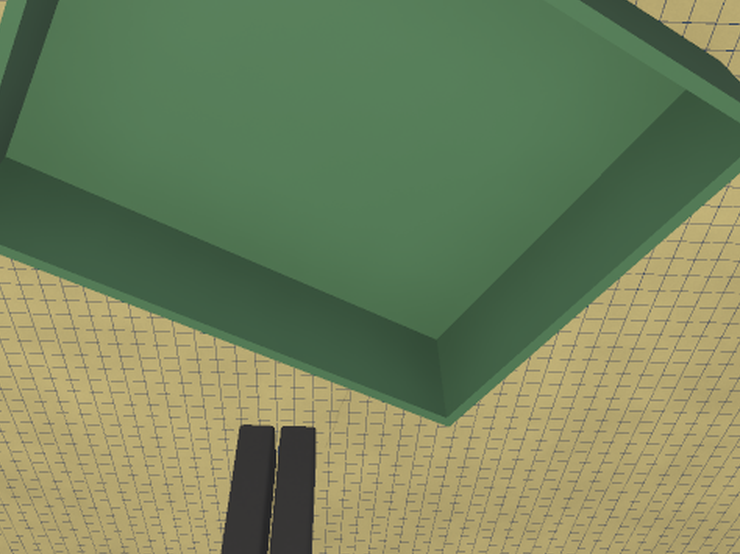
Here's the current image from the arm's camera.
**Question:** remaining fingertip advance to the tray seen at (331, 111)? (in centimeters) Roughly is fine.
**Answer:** 12 cm

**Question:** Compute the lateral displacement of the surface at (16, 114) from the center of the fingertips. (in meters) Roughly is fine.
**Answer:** Left: 0.09 m

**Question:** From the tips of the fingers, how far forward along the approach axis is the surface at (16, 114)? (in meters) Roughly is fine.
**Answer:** 0.11 m

